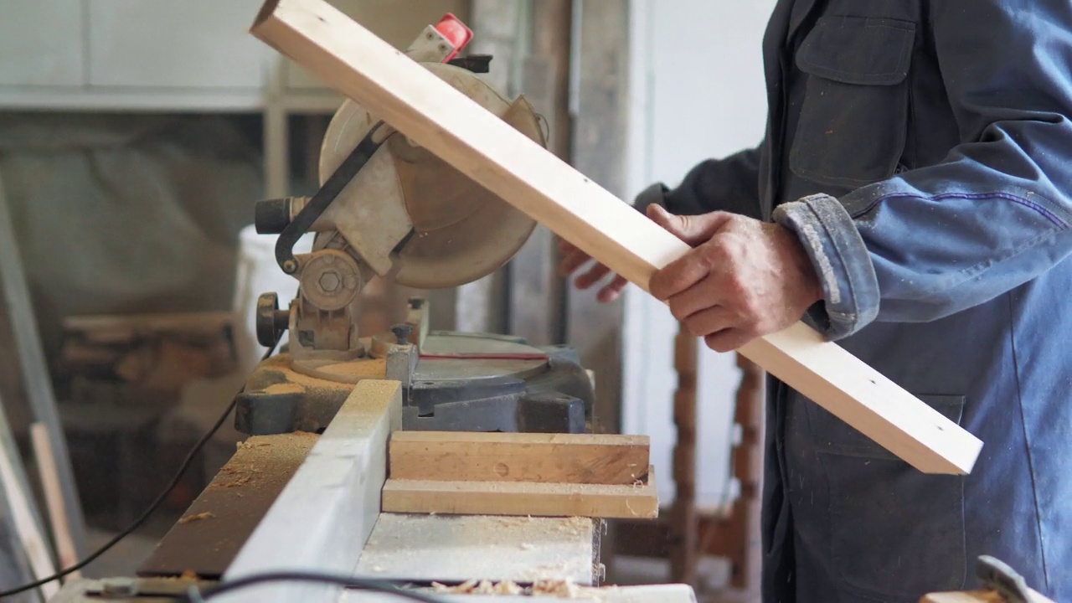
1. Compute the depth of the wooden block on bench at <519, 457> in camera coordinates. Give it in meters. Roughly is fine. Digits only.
1.52
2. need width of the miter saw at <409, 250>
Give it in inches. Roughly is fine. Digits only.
17
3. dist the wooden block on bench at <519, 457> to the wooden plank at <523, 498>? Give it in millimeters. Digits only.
60
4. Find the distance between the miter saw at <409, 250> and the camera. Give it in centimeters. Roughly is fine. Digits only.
192
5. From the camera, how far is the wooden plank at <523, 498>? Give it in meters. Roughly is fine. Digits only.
1.48
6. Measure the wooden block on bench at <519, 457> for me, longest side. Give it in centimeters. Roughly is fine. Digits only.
30
